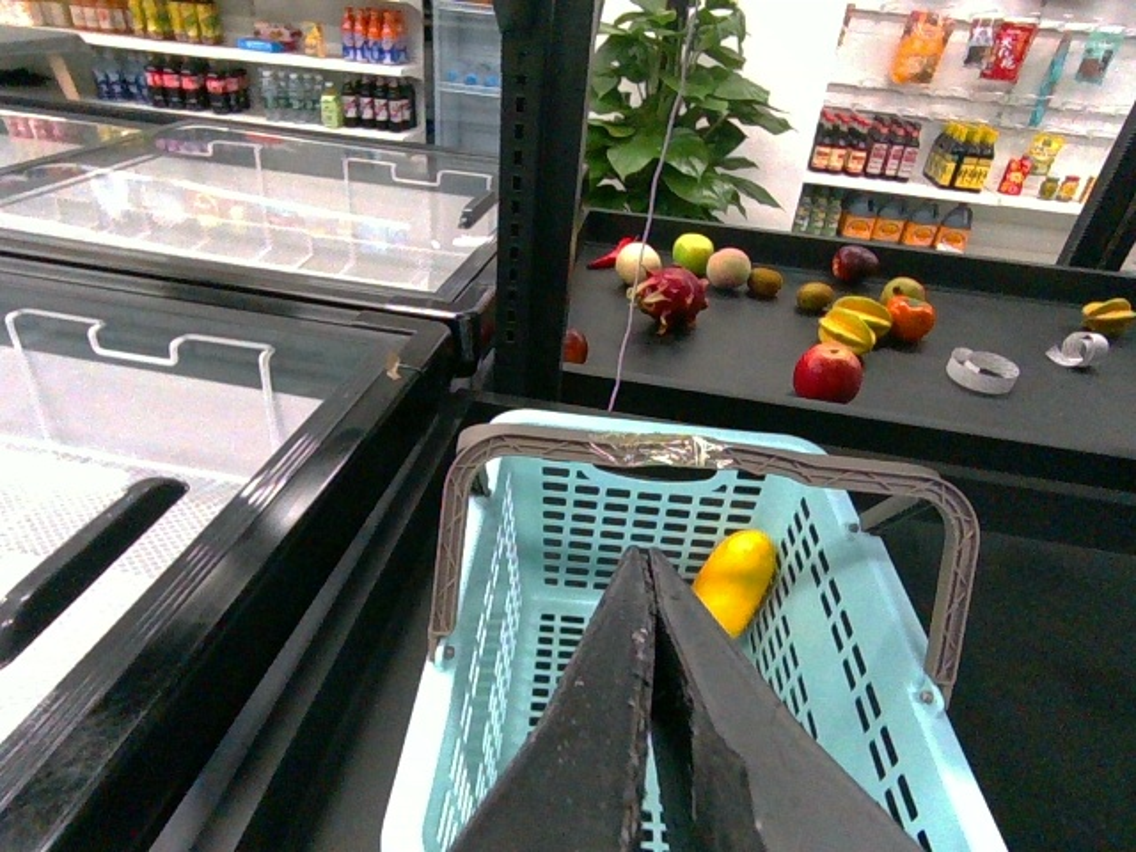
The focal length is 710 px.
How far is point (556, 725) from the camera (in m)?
0.067
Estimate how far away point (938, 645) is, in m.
0.375
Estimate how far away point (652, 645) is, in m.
0.077
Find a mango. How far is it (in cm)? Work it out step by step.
Location: (735, 579)
Endpoints: (708, 559), (765, 595)
Apparent span = √((765 − 708)² + (595 − 559)²) = 67 px
Physical span ≈ 5.6 cm
Distance = focal length × physical span ÷ apparent span = 710 × 5.6 ÷ 67 = 59.3 cm
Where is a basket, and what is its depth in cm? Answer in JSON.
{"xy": [852, 675], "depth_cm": 45.0}
